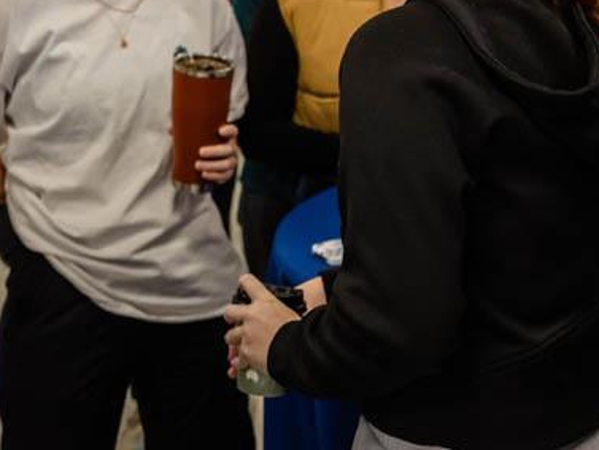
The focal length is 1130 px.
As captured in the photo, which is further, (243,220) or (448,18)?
(243,220)

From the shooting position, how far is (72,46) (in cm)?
198

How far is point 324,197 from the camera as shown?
7.90 ft

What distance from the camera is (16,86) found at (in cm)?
201

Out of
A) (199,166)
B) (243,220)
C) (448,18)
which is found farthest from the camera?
(243,220)

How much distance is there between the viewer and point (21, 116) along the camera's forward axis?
201 cm

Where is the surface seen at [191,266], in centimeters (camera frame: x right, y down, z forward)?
(-18, 7, 203)

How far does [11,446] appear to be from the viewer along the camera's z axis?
2.06 metres

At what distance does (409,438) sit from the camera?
4.41 feet

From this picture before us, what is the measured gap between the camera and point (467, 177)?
1.19 m

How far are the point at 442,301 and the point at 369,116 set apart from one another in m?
0.21

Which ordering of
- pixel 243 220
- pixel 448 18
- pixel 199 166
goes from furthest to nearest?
pixel 243 220 → pixel 199 166 → pixel 448 18

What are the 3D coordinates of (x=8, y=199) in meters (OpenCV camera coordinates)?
(-0.51, -0.05, 2.09)

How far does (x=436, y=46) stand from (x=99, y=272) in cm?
95

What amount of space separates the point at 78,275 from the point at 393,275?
0.91 m

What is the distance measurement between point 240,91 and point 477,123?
3.89 ft

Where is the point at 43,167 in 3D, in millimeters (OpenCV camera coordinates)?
(-435, -102, 2018)

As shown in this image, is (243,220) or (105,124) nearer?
(105,124)

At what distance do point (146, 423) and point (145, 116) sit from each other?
22.7 inches

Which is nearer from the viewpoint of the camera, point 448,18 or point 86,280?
point 448,18

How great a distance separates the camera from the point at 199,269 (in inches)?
80.2

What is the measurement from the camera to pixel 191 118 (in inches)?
71.2

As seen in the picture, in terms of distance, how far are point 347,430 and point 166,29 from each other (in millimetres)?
774
